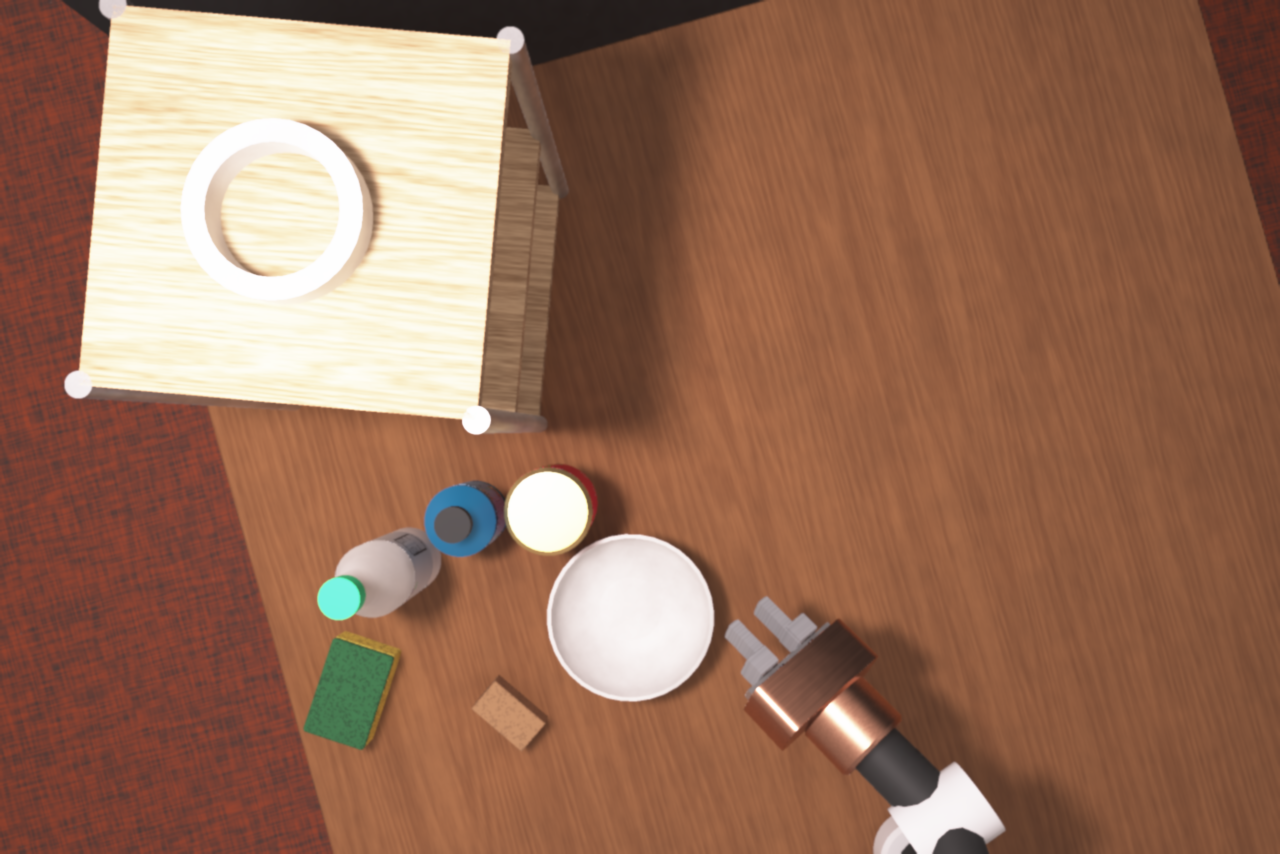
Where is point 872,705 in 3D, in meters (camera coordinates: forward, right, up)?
(0.796, 0.176, -0.211)

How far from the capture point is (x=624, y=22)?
4.471 ft

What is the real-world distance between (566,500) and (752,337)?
24.7 centimetres

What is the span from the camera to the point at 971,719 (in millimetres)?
986

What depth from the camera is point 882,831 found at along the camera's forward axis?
97.3 cm

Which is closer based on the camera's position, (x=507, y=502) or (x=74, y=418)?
(x=507, y=502)

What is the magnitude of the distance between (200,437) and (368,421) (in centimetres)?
90.2

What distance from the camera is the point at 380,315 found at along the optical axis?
0.61 metres

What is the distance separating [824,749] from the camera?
0.80m

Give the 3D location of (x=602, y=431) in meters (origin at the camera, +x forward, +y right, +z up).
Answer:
(0.987, -0.035, -0.004)

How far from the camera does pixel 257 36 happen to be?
608 millimetres

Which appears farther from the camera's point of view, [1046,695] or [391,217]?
[1046,695]

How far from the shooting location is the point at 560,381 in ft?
3.24

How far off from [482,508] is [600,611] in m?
0.17

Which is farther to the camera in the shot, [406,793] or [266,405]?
[406,793]

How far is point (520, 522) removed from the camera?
0.88 m

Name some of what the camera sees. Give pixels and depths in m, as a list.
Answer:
- bowl (630,617): 0.983 m
- box (510,713): 0.959 m

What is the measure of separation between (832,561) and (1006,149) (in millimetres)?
420
